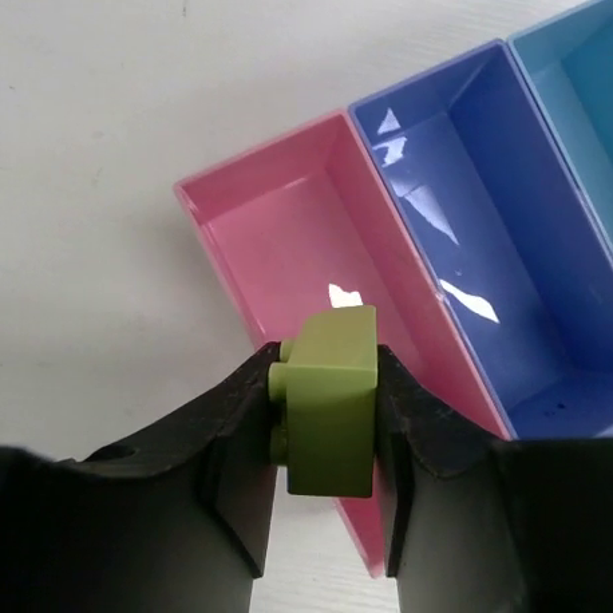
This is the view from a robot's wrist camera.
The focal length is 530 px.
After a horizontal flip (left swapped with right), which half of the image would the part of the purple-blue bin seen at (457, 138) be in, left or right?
left
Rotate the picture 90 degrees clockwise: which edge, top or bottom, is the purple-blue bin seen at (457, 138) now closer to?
bottom
